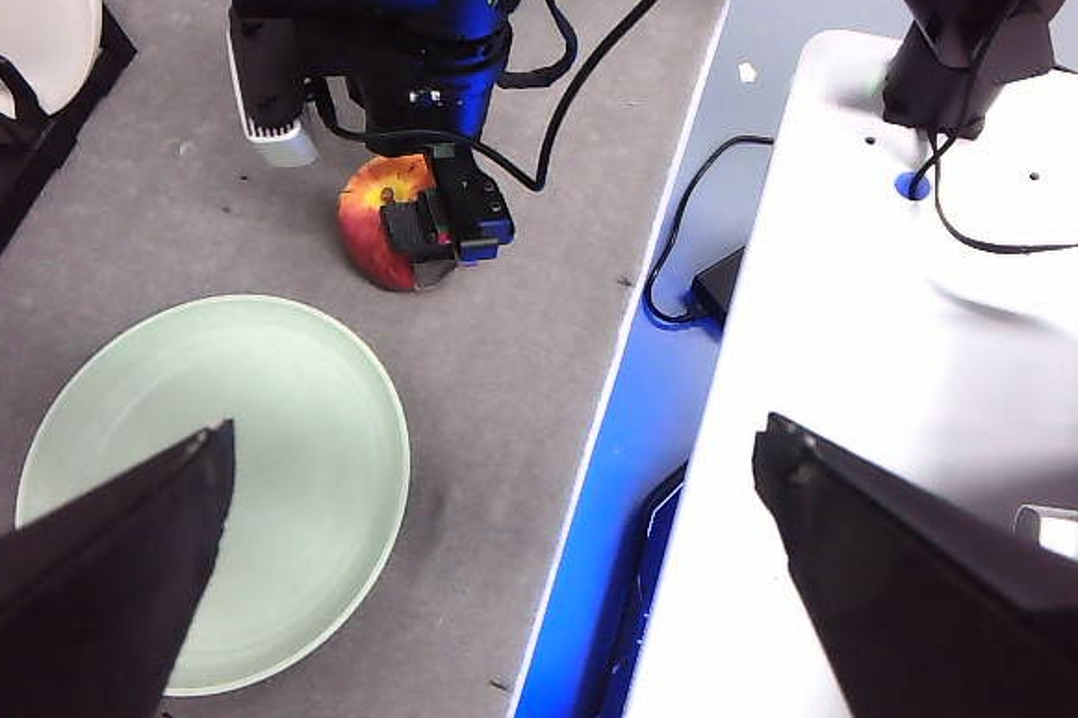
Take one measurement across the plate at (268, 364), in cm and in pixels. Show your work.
Real size: about 19.8 cm
Edges: (112, 343), (350, 613)
Size in pixels = sqrt((350 - 112)^2 + (613 - 343)^2) = 360 px
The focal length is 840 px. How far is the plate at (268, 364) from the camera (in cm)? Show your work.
Distance from the camera = focal length * real size / size in pixels = 840 * 19.8 / 360 = 46.2 cm
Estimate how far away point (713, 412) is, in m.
0.44
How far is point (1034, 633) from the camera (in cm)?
7.5
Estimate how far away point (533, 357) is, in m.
0.47
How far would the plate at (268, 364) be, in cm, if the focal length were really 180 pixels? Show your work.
Distance from the camera = focal length * real size / size in pixels = 180 * 19.8 / 360 = 9.9 cm
